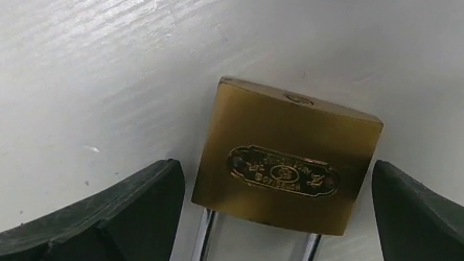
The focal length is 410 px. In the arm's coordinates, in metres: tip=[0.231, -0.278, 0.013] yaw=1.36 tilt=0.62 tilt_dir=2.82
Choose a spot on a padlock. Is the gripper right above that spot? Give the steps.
Padlock: at (287, 157)
Going straight down, the gripper lands at: (270, 166)
Gap right in the image ≈ 0.005 m
Gap up in the image ≈ 0.009 m
Image right, in the arm's axes = (cos(yaw), sin(yaw)) = (cos(1.36), sin(1.36)) = (0.209, 0.978)
Image up, in the arm's axes = (-sin(yaw), cos(yaw)) = (-0.978, 0.209)
Move = gap right × image right + gap up × image up = 0.005 × (0.209, 0.978) + 0.009 × (-0.978, 0.209) = (-0.008, 0.007) m
Target = tip + move = (0.231, -0.278) + (-0.008, 0.007) = (0.223, -0.271) m
Length of the move = √((-0.008)² + 0.007²) = 0.011 m
Lined up (within 0.02 m)? 0.011 < 0.02, so yes
